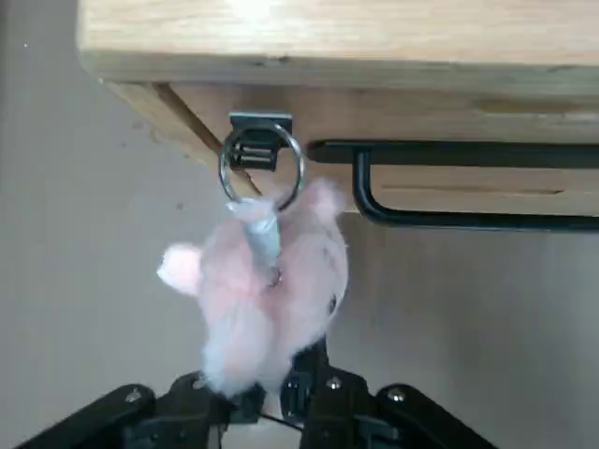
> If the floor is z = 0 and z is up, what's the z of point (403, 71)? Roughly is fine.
325 millimetres
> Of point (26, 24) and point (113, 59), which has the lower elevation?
point (26, 24)
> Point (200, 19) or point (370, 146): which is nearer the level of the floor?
point (370, 146)
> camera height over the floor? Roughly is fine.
408 millimetres
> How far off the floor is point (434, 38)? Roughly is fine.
329 millimetres
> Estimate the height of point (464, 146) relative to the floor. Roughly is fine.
261 millimetres
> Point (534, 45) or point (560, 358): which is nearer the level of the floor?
point (560, 358)
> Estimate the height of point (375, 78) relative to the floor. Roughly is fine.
321 millimetres
